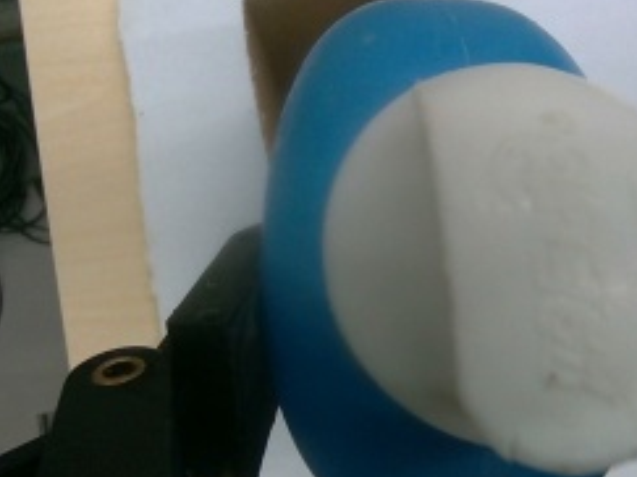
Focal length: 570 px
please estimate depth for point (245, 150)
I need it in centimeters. The range from the camera to point (245, 150) is 48.8 cm.
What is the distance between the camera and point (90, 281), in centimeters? Point (90, 281) has a depth from the camera of 50.4 cm.
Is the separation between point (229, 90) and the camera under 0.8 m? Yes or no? yes
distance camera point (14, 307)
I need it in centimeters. Seen from the camera, point (14, 307) lies at a depth of 120.6 cm.
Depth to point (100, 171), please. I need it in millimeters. Relative to the camera, point (100, 171) sits at a depth of 508 mm.
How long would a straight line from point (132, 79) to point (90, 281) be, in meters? From point (132, 79) to point (90, 281) it is 0.175 m.
